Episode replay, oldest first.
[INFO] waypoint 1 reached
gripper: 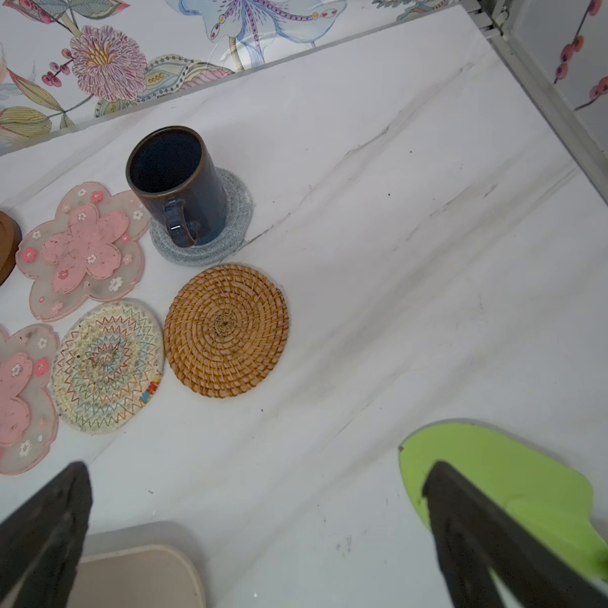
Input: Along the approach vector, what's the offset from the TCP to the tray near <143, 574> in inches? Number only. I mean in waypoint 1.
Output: 2.4
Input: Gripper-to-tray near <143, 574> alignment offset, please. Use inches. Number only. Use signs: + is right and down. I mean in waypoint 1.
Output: (-2.9, 7.0)
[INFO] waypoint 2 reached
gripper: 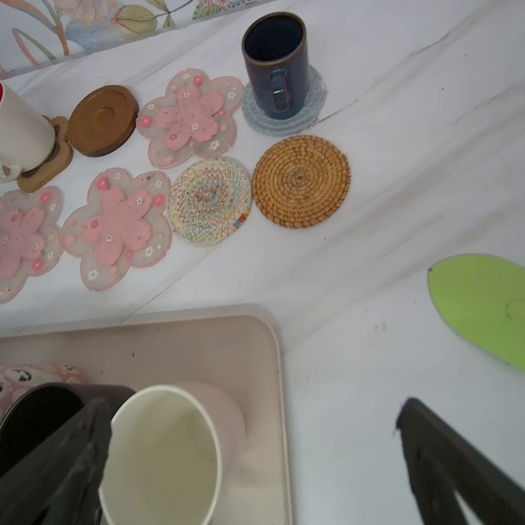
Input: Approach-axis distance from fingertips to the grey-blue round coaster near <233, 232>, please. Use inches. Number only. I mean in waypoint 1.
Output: 9.5
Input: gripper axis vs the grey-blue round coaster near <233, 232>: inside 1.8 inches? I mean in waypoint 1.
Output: Yes
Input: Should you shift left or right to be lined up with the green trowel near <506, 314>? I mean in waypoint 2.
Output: right
